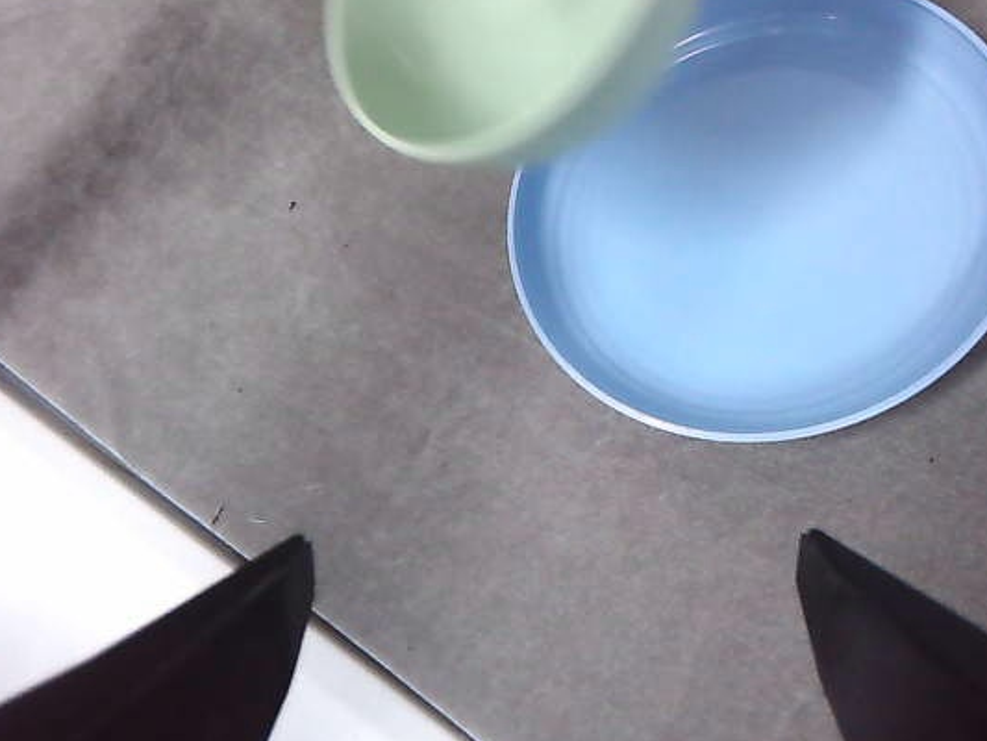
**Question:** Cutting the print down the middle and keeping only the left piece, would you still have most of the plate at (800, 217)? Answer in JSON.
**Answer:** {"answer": "no"}

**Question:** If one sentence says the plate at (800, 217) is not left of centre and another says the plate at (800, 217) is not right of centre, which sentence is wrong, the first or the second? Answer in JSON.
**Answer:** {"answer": "the second"}

